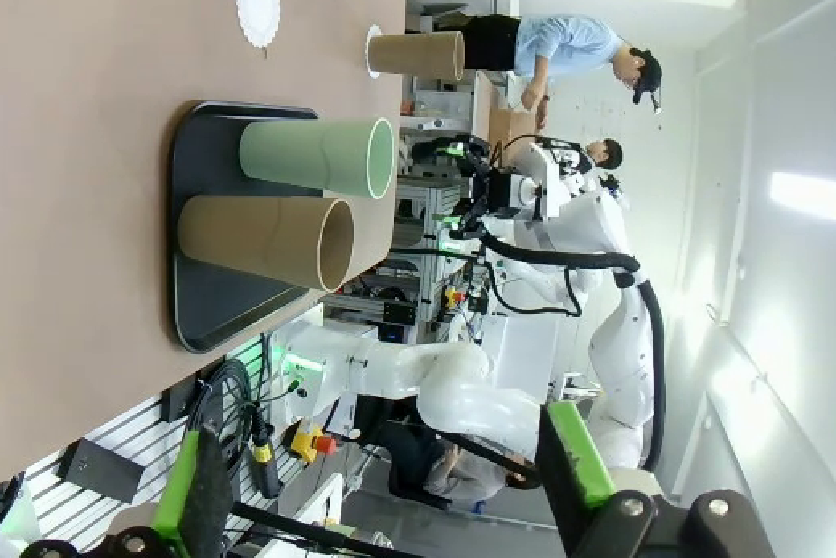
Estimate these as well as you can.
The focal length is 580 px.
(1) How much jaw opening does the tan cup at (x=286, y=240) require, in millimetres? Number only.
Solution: 72
